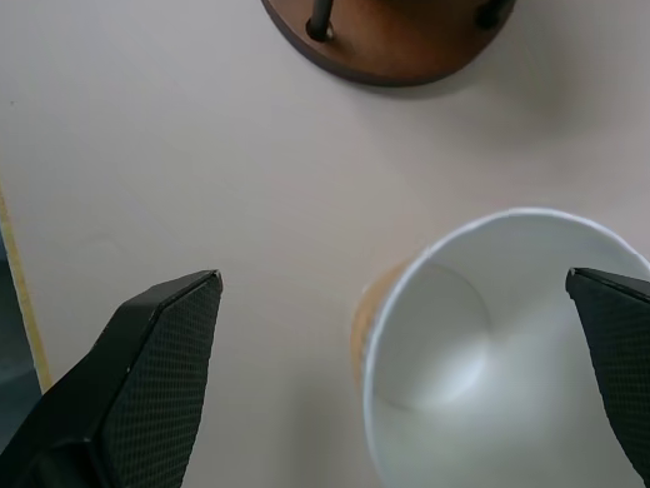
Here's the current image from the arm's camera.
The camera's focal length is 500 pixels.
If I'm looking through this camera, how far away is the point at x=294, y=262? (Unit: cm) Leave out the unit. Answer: 18.6
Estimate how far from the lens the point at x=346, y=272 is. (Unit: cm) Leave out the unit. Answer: 18.9
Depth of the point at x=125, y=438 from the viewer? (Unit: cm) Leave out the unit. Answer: 6.1
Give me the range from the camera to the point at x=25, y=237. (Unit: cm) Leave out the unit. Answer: 17.6
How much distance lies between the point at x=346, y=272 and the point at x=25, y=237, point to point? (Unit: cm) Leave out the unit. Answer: 11.5
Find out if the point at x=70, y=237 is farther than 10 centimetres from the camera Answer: Yes
